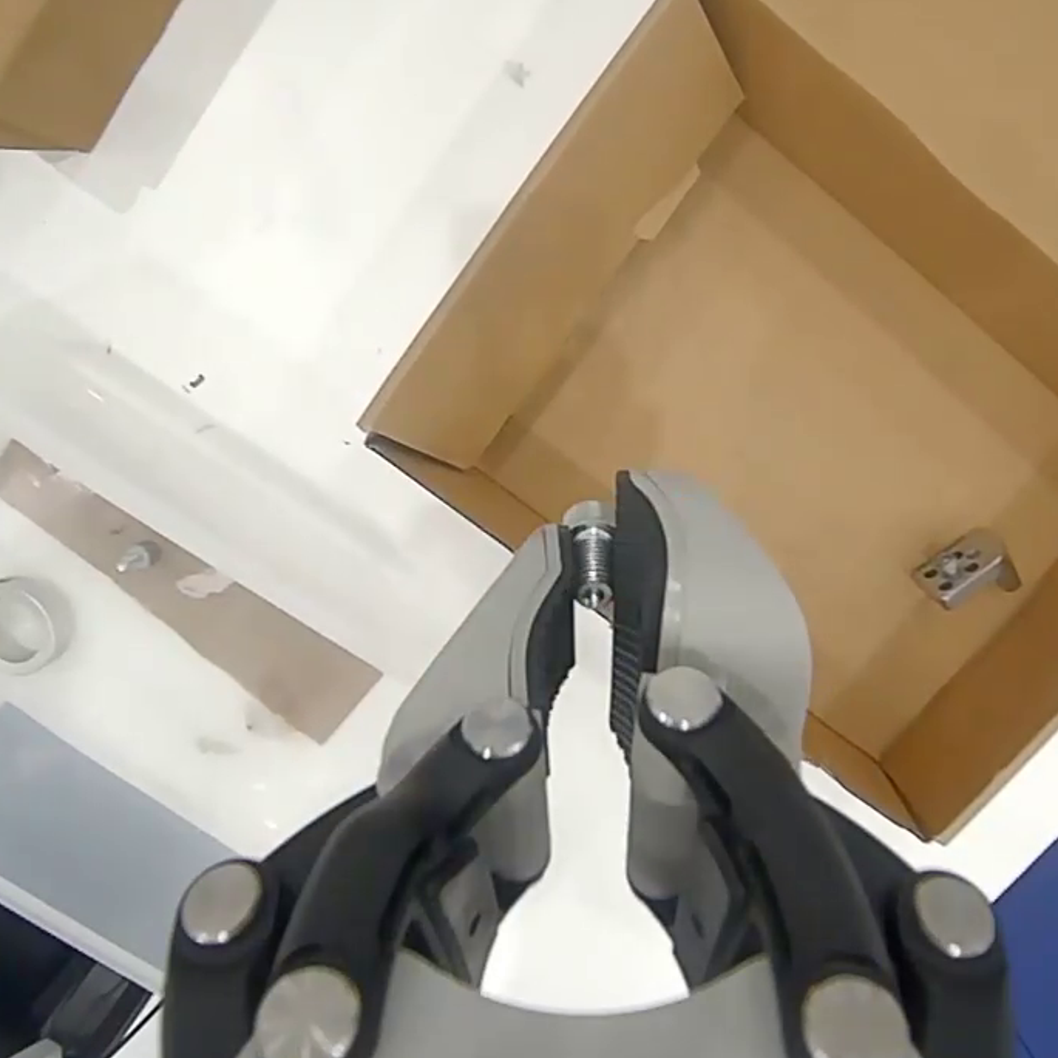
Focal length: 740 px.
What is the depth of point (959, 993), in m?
0.064
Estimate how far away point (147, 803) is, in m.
0.395
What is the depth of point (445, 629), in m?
0.383
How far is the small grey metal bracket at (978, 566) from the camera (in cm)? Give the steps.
Actual span ≈ 4.1 cm
Edges: (926, 591), (1007, 553)
Span in the image = sqrt((1007 - 926)^2 + (591 - 553)^2) = 89 px
Distance = focal length * actual span / span in the image = 740 * 4.1 / 89 = 34.1 cm
